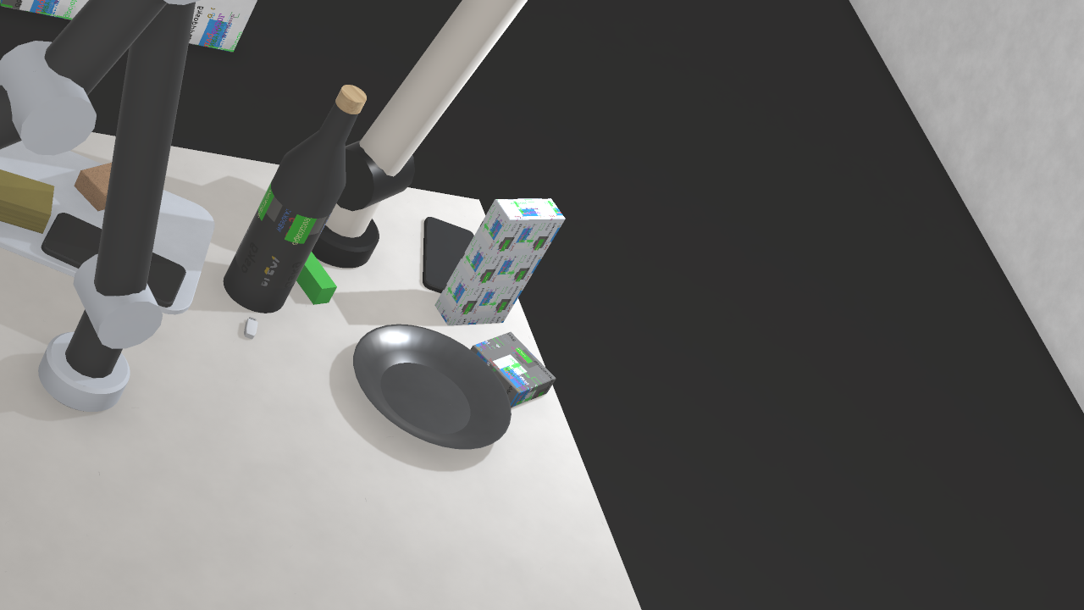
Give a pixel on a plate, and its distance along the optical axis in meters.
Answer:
(432, 386), 2.735 meters

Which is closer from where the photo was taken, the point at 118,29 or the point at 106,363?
the point at 118,29

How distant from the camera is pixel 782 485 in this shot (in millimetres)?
4452

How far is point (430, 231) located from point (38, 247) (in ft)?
1.959

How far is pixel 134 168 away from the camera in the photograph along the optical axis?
224.8 centimetres

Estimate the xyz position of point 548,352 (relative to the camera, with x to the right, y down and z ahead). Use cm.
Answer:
(1.2, 9.0, 442.9)

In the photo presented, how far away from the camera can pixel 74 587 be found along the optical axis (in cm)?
226.6

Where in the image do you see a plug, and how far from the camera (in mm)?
[251,328], 2659 mm

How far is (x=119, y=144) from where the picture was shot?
2239 mm

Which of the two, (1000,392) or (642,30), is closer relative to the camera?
(1000,392)

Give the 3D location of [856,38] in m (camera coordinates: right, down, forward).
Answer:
(0.810, -0.685, 6.031)

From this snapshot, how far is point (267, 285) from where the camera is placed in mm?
2673

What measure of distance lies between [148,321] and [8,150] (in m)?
0.345

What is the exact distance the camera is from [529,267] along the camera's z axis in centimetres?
283.6

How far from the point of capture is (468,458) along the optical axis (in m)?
2.675

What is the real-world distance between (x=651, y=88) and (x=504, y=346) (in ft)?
8.581

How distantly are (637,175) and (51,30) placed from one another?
1.300 m

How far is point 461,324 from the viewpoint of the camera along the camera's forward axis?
9.365 ft
